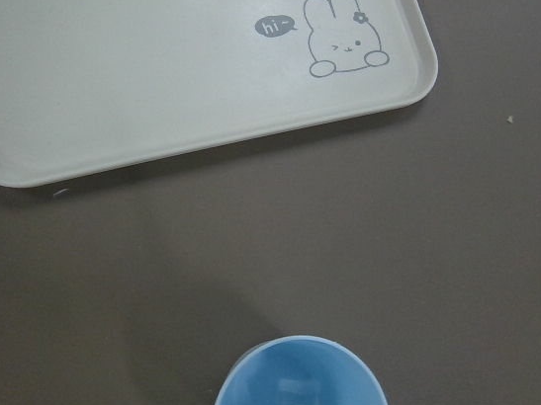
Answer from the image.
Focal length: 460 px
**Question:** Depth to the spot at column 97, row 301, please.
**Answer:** Depth: 26.3 centimeters.

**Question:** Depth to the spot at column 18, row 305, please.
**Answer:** Depth: 25.7 centimeters.

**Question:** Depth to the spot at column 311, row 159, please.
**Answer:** Depth: 30.1 centimeters.

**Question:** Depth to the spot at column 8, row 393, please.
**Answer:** Depth: 24.7 centimeters.

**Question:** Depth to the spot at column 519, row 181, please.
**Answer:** Depth: 32.2 centimeters.

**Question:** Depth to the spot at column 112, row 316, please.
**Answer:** Depth: 26.3 centimeters.

